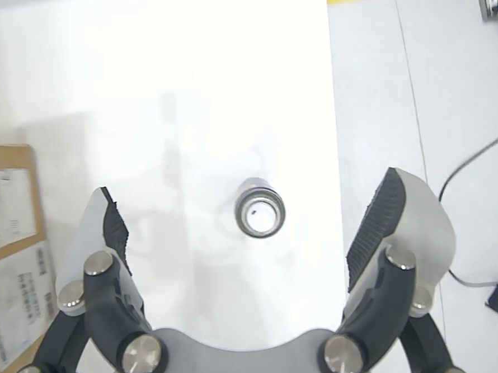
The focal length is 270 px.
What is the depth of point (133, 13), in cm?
30.0
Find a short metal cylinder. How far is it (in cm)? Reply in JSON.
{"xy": [259, 210], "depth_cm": 21.1}
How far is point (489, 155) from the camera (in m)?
0.96
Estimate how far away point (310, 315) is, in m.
0.33
